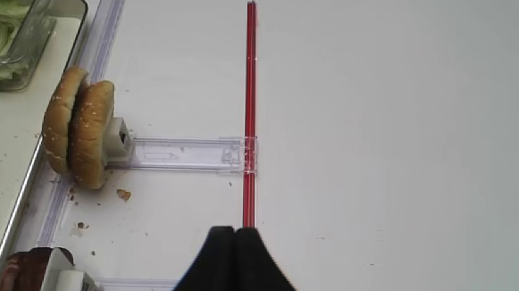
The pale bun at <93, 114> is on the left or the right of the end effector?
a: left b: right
a
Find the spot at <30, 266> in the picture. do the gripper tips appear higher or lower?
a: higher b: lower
a
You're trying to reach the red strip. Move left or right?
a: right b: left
a
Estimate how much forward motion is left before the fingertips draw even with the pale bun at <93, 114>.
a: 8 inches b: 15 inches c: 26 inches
a
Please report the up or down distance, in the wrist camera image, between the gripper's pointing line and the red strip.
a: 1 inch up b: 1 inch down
a
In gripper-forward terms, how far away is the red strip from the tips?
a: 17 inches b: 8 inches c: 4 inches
a
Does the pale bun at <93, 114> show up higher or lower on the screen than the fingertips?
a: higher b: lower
a
